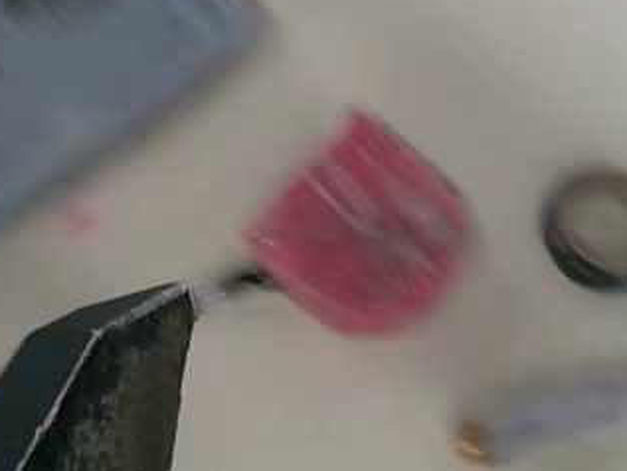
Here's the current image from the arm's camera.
Operator: The spot at [105, 468] or the spot at [54, 216]: which one is farther away from the camera?
[A] the spot at [54, 216]
[B] the spot at [105, 468]
Robot: A
Operator: How far into the scene is the tape measure located at [362, 224], counting from the camera?
[A] 23.7 cm
[B] 45.6 cm
[C] 12.3 cm
Robot: A
Operator: How distant is the spot at [169, 44] from the tape measure located at [362, 224]?
[A] 62.1 cm
[B] 32.5 cm
[C] 17.0 cm
[D] 8.9 cm
Robot: D
Operator: Give me the range from the camera to the spot at [426, 169].
[A] 13.5 cm
[B] 24.8 cm
Robot: B
Operator: For the log: distance between the spot at [54, 216] and the spot at [301, 250]?
[A] 3.7 cm
[B] 7.4 cm
Robot: B
Operator: Find the depth of the spot at [327, 238].
[A] 35.1 cm
[B] 53.0 cm
[C] 80.0 cm
[D] 23.3 cm
Robot: D
Operator: i need the depth for the spot at [169, 44]
[A] 47.5 cm
[B] 26.1 cm
Robot: B
